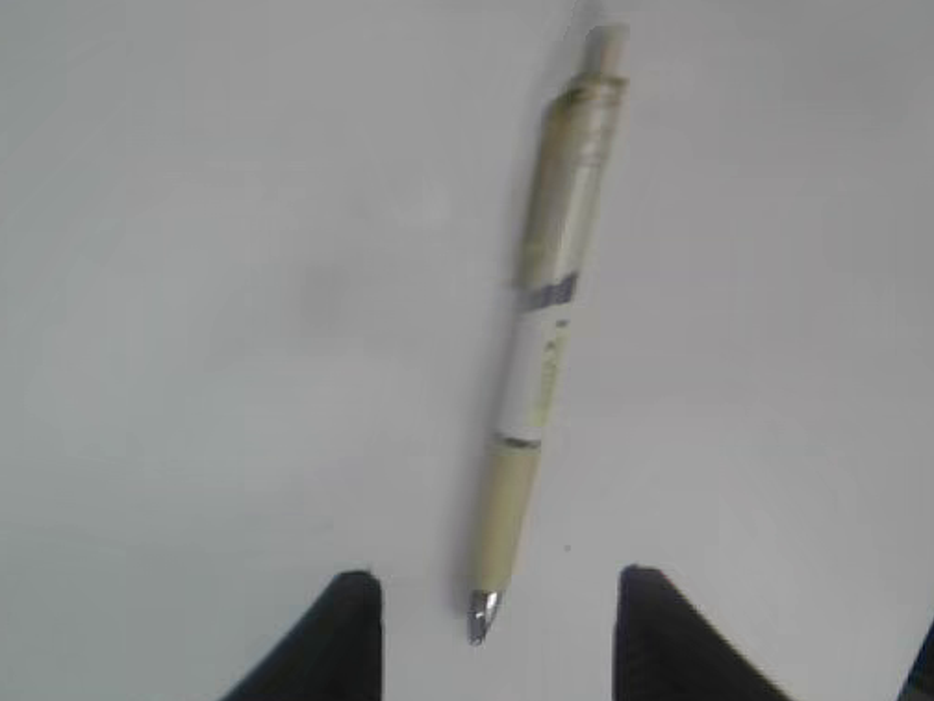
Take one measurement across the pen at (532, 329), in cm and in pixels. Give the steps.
True size ~ 13.9 cm
Edges: (471, 602), (601, 28)
Size in pixels = sqrt((601 - 471)**2 + (602 - 28)**2) = 589 px
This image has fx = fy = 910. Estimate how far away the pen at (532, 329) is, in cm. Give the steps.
Distance from the camera = focal length * true size / size in pixels = 910 * 13.9 / 589 = 21.5 cm
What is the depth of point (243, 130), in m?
0.200
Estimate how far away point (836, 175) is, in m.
0.221
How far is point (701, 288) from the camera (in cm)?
22.3
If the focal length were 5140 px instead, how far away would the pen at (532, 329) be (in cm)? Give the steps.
Distance from the camera = focal length * true size / size in pixels = 5140 * 13.9 / 589 = 121.3 cm
